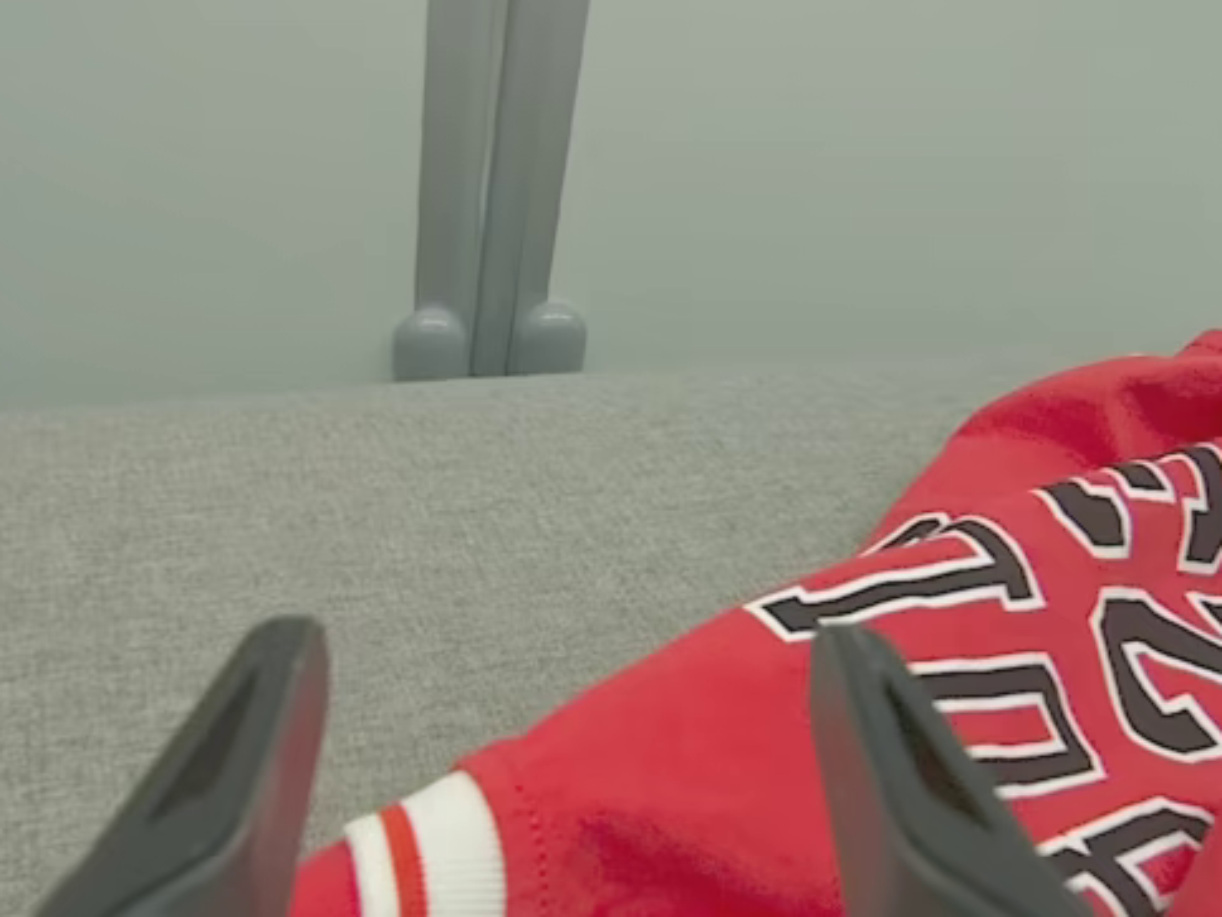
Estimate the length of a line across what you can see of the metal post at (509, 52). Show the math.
Real size ≈ 7.5 cm
Edges: (424, 47), (580, 57)
Size in the image = sqrt((580 - 424)^2 + (57 - 47)^2) = 156 px
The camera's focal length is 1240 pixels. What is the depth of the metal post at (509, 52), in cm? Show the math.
Depth = focal length * real size / size in the image = 1240 * 7.5 / 156 = 59.6 cm
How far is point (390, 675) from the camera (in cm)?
24.6
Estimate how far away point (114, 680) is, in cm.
23.8
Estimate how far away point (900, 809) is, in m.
0.082
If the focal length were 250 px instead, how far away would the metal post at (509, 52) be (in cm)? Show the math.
Depth = focal length * real size / size in the image = 250 * 7.5 / 156 = 12.0 cm
